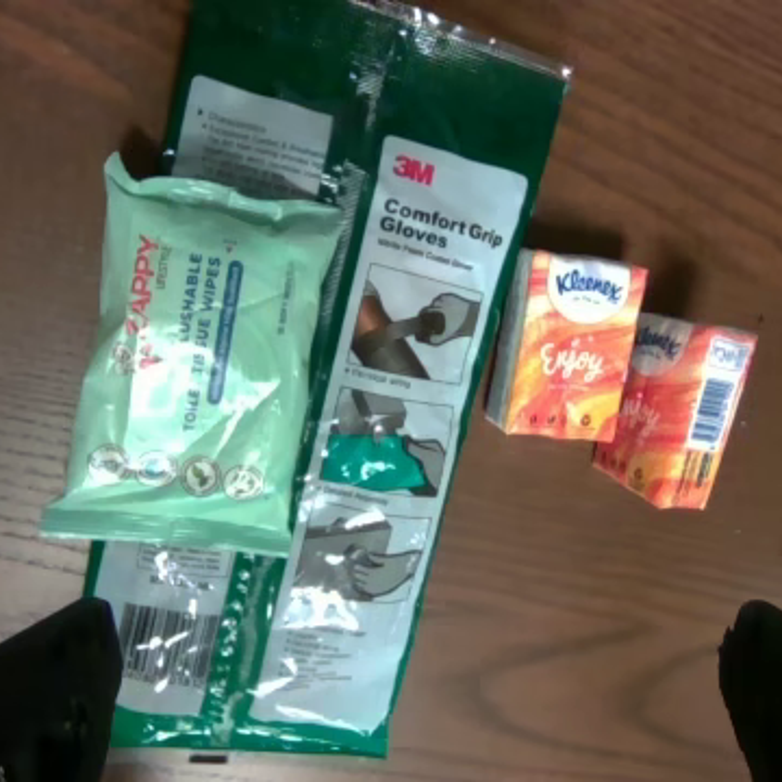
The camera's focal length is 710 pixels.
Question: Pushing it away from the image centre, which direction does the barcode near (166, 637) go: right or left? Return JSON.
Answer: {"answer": "left"}

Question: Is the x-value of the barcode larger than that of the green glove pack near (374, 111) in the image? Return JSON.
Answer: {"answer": "no"}

